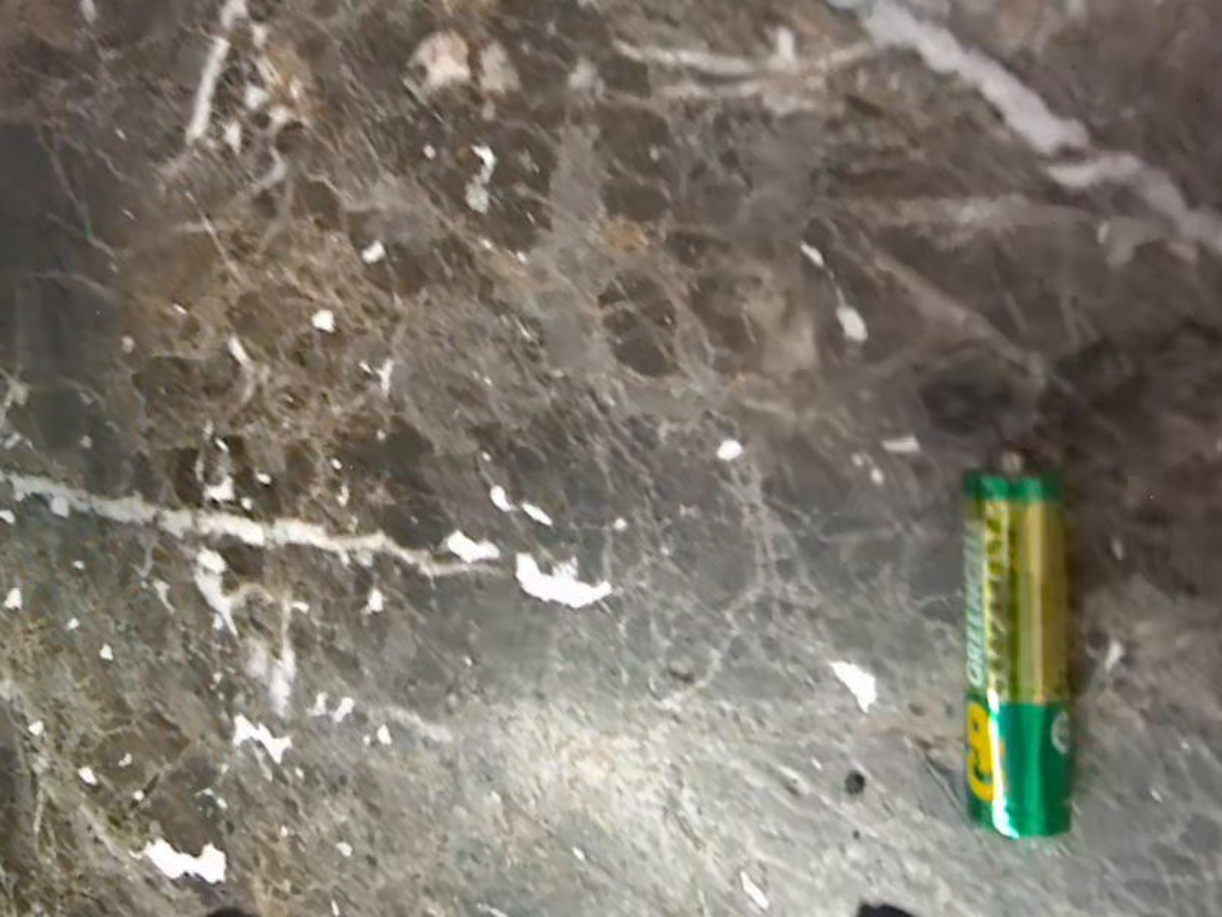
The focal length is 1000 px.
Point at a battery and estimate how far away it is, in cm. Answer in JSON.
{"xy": [1015, 654], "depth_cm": 13.9}
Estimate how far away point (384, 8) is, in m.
0.217
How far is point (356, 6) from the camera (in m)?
0.221
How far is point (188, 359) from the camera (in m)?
0.253
